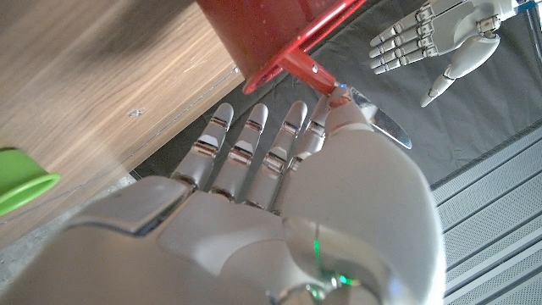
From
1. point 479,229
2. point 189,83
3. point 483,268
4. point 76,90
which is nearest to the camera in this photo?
point 76,90

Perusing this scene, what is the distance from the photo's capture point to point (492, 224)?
1255 mm

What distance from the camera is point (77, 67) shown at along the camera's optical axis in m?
0.13

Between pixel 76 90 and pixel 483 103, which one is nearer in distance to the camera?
pixel 76 90

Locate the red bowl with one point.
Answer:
(271,30)

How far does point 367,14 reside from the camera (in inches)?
26.63

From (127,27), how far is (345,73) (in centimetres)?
73.8

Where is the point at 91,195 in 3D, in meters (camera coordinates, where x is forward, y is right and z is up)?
(0.593, -0.578, -0.105)

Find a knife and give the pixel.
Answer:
[360,101]

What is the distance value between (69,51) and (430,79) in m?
1.00

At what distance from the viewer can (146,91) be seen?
23.5cm

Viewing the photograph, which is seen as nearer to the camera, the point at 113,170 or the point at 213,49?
the point at 213,49

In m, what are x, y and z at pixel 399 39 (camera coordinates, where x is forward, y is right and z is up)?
(0.372, 0.247, 0.218)

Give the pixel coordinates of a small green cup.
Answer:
[20,183]

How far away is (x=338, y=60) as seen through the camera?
71.2 centimetres

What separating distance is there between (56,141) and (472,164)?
1.30 m

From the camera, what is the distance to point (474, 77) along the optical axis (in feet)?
2.45

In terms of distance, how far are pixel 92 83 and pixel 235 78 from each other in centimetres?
43.1

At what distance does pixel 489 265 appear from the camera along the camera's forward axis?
44.78 inches

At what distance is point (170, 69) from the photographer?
22.6cm
